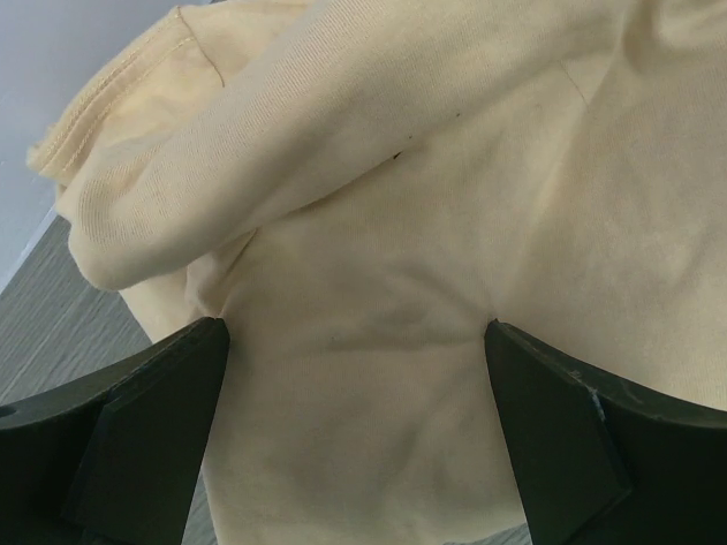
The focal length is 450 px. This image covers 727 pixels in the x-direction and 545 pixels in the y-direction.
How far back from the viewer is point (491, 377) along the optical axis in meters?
0.144

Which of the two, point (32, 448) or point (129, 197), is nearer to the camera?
point (32, 448)

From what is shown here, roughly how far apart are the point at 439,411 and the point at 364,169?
3.04 inches

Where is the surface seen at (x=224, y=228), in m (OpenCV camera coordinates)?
(-0.034, -0.011, 0.109)

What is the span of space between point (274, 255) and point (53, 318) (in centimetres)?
17.5

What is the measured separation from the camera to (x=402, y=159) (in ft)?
0.416

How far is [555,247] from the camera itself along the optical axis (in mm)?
133

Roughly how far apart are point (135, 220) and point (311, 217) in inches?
1.86

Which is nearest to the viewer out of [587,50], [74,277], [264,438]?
[587,50]

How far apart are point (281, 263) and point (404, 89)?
0.202ft

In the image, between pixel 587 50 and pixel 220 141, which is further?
pixel 587 50

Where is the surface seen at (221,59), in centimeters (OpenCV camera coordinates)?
(-4.4, -6.7, 14.1)

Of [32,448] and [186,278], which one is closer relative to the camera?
[32,448]

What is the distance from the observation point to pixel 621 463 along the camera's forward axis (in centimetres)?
7.2

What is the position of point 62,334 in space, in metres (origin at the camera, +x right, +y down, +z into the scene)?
(-0.158, 0.033, 0.237)

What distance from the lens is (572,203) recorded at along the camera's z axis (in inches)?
5.17

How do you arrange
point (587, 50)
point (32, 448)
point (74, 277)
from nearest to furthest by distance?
point (32, 448) < point (587, 50) < point (74, 277)

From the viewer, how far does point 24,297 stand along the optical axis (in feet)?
0.807

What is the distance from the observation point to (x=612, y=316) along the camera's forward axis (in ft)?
0.428

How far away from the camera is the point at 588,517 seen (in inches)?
3.24

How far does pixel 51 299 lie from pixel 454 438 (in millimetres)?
222

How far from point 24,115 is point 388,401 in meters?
0.195

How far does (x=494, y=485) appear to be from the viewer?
0.450 ft
